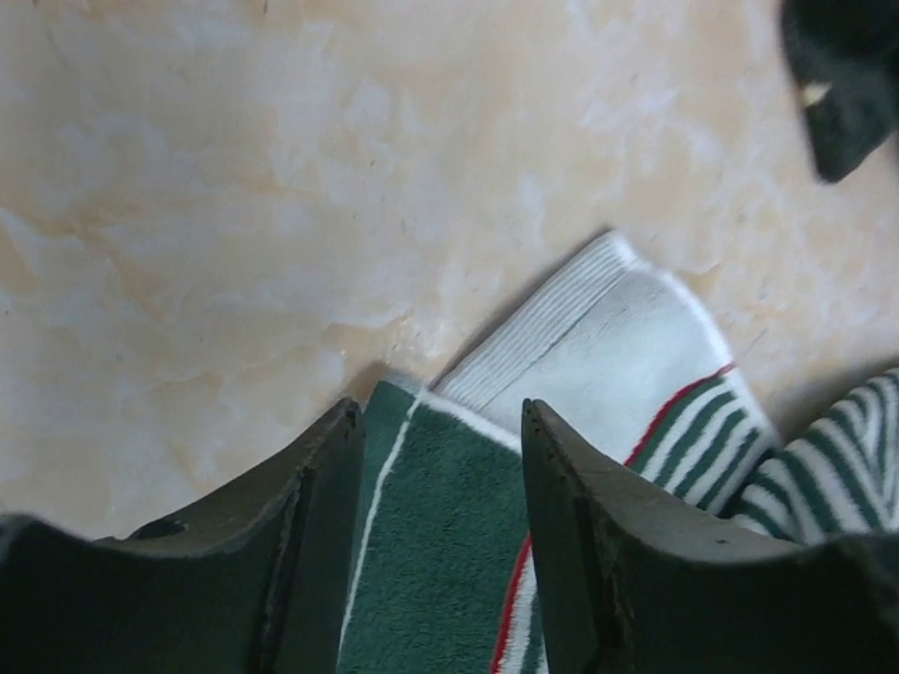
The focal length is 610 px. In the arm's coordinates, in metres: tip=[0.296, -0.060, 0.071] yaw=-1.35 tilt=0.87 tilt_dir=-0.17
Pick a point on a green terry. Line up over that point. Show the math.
Green terry: pixel (454, 534)
Spot straight below the gripper: (369, 382)
Offset right in the picture ≈ 0.030 m
Offset up in the picture ≈ -0.055 m
Picture right, in the arm's axes = (cos(yaw), sin(yaw)) = (cos(-1.35), sin(-1.35)) = (0.219, -0.976)
Picture up, in the arm's axes = (-sin(yaw), cos(yaw)) = (0.976, 0.219)
Move = offset right × picture right + offset up × picture up = 0.030 × (0.219, -0.976) + (-0.055) × (0.976, 0.219) = (-0.047, -0.041) m
New position = tip + move = (0.296, -0.060) + (-0.047, -0.041) = (0.249, -0.101) m
Length of the move = √((-0.047)² + (-0.041)²) = 0.062 m
Lined up already (within 0.02 m)? 0.062 ≥ 0.02, so no
